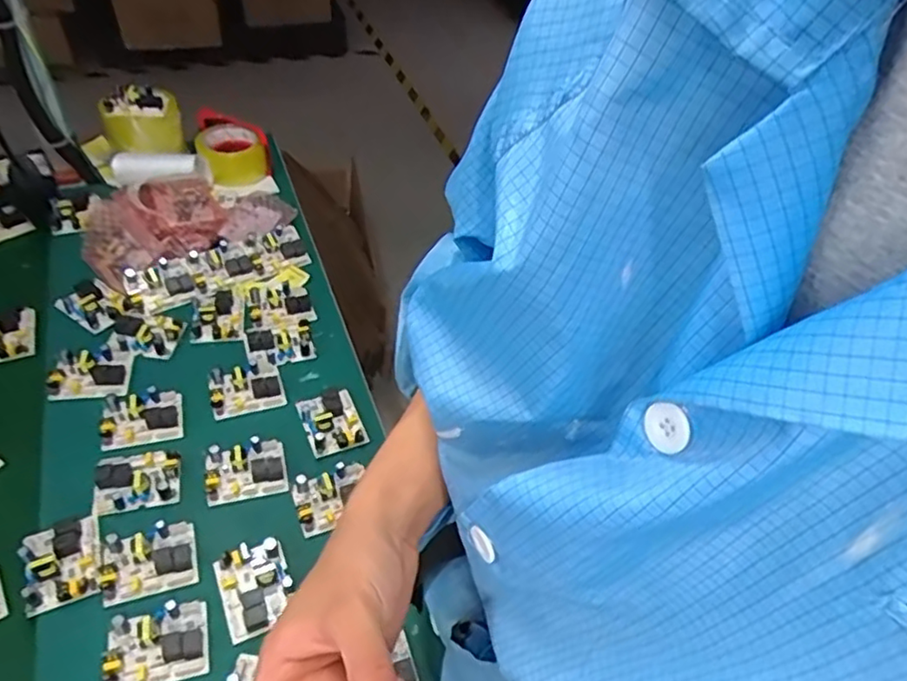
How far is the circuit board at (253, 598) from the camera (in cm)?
59.8
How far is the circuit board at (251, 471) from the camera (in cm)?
68.1
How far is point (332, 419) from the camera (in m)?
0.732
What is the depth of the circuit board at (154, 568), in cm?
60.4
